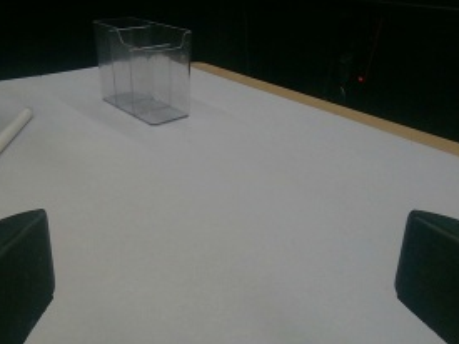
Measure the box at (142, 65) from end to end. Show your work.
Actual size ≈ 13.2 cm
Edge pixels: (142, 20), (142, 121)
Size in the image = 121 − 20 = 101 px
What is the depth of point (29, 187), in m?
0.315
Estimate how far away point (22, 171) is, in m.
0.339
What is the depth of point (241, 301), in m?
0.217
